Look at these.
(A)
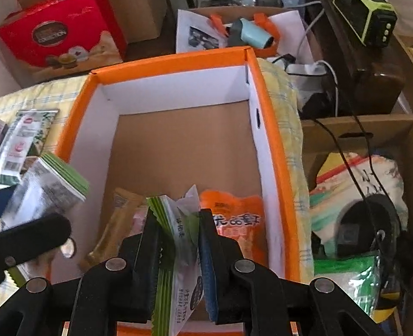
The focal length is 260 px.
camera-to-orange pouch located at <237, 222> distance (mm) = 209
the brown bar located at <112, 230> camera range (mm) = 221
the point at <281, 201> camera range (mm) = 169
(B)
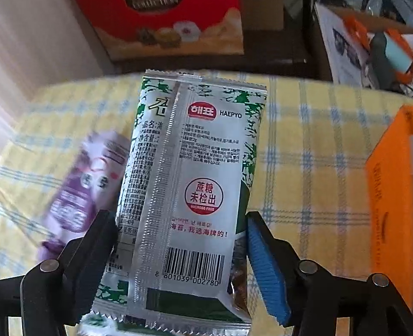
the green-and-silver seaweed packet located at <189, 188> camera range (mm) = 116
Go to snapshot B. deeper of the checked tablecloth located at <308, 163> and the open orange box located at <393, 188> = checked tablecloth
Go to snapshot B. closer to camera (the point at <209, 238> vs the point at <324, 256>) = point at <209, 238>
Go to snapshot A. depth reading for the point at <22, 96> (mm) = 368
